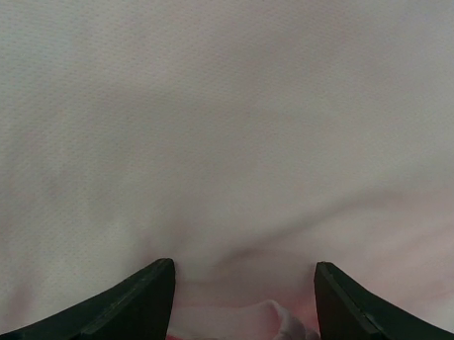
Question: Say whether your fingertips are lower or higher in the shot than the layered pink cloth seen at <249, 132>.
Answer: lower

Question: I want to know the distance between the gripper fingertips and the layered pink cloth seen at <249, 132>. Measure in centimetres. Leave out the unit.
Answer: 5.3

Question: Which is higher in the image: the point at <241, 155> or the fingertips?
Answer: the point at <241, 155>

